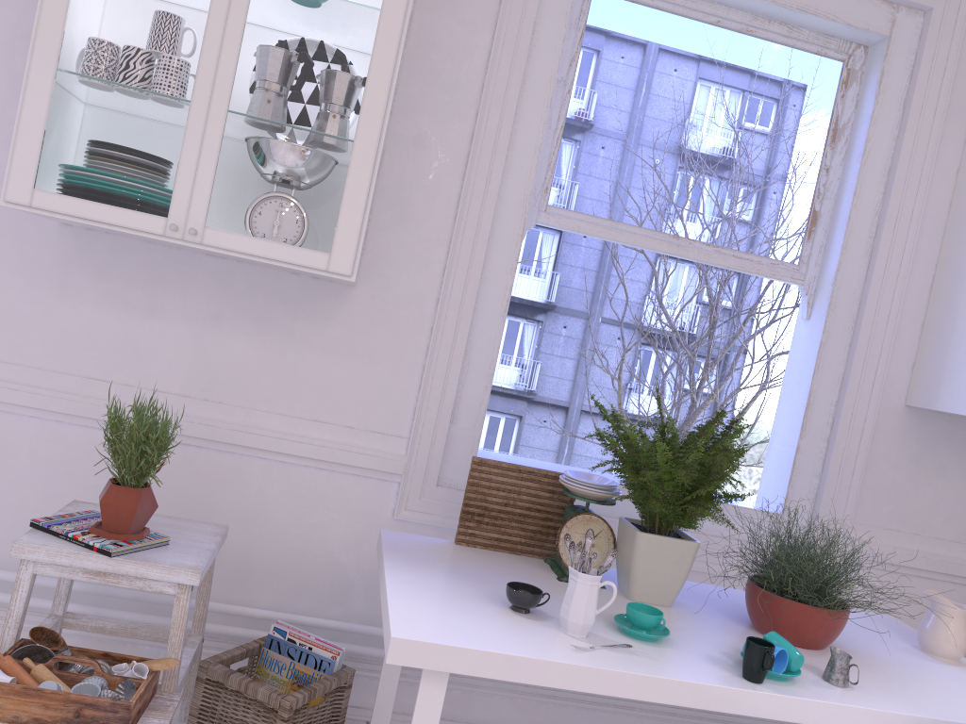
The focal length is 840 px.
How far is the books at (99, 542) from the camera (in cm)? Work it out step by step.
Edges: (30, 526), (169, 541)
Actual size ≈ 32.3 cm
Size in the image = √((169 − 30)² + (541 − 526)²) = 140 px
Distance from the camera = focal length × actual size / size in the image = 840 × 32.3 / 140 = 193.8 cm
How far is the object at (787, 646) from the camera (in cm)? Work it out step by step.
Edges: (775, 631), (775, 673)
Actual size ≈ 8.6 cm
Size in the image = 673 − 631 = 42 px
Distance from the camera = focal length × actual size / size in the image = 840 × 8.6 / 42 = 172.0 cm
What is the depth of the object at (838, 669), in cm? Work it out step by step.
Edges: (846, 651), (836, 686)
Actual size ≈ 7.5 cm
Size in the image = √((846 − 836)² + (686 − 651)²) = 36 px
Distance from the camera = focal length × actual size / size in the image = 840 × 7.5 / 36 = 175.0 cm
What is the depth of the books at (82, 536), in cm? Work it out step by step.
Edges: (30, 522), (169, 541)
Actual size ≈ 32.4 cm
Size in the image = √((169 − 30)² + (541 − 522)²) = 140 px
Distance from the camera = focal length × actual size / size in the image = 840 × 32.4 / 140 = 194.4 cm
